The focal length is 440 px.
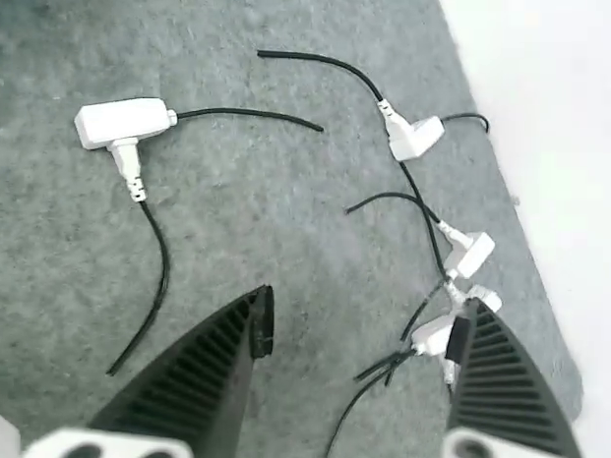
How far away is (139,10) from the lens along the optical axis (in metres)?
0.290

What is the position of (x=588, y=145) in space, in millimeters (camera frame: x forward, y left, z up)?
(423, -272, 80)

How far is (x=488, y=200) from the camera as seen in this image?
49.6 centimetres

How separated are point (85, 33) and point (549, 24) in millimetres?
373

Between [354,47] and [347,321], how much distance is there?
0.239 meters

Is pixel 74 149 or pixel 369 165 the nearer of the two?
pixel 74 149

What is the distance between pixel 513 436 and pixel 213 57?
0.992ft

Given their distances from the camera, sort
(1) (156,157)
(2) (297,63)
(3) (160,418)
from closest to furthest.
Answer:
(3) (160,418)
(1) (156,157)
(2) (297,63)

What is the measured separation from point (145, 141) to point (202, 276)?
98mm

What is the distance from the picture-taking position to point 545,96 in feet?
1.402

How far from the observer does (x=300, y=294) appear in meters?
0.356

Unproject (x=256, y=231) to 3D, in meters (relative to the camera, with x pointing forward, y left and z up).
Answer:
(0.336, 0.037, -0.002)

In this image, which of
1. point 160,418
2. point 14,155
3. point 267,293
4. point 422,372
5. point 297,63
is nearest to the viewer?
point 160,418

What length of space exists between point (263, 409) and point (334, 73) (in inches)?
10.94

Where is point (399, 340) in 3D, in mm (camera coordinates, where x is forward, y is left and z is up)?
(417, -89, -105)

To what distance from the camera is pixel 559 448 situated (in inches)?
3.17

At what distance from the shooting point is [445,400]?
1.475 feet

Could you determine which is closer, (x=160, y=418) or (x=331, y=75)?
(x=160, y=418)

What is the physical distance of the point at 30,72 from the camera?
258mm

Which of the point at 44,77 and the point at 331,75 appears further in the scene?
the point at 331,75

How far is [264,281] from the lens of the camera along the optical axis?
338 millimetres

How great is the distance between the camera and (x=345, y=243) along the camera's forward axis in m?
0.383

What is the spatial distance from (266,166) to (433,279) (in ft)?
0.702
